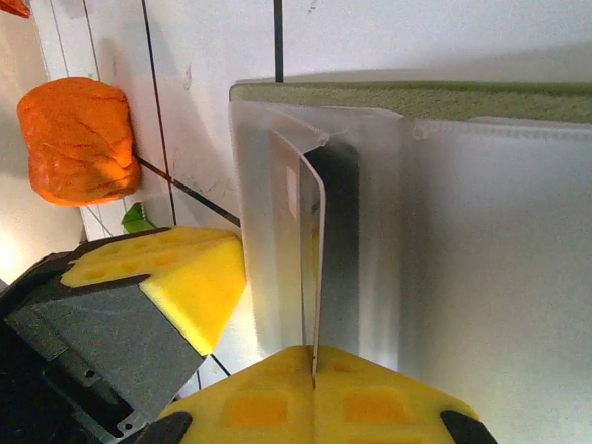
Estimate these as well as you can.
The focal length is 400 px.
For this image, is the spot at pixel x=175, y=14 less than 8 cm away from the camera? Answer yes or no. No.
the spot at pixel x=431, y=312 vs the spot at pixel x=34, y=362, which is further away The spot at pixel x=34, y=362.
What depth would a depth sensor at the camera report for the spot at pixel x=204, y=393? Roughly 7.0 cm.
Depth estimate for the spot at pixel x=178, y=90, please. Roughly 17.1 cm.
